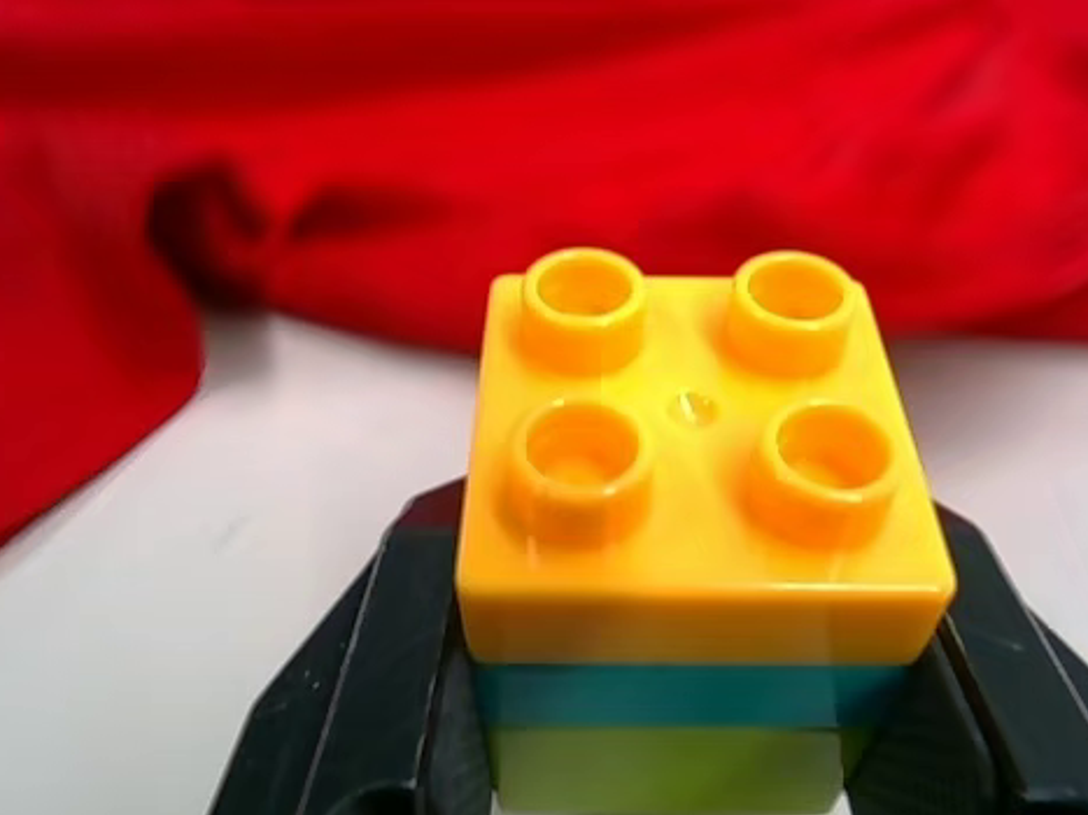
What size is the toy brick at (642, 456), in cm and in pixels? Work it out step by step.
Actual size ≈ 3.3 cm
Edge pixels: (471, 456), (916, 456)
Size in pixels = 916 - 471 = 445 px
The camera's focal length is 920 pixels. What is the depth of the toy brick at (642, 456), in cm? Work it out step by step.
Depth = focal length × actual size / size in pixels = 920 × 3.3 / 445 = 6.8 cm
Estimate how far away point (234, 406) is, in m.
0.151
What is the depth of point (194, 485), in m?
0.140
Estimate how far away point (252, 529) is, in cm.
13.4
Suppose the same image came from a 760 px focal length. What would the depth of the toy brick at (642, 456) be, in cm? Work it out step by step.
Depth = focal length × actual size / size in pixels = 760 × 3.3 / 445 = 5.6 cm
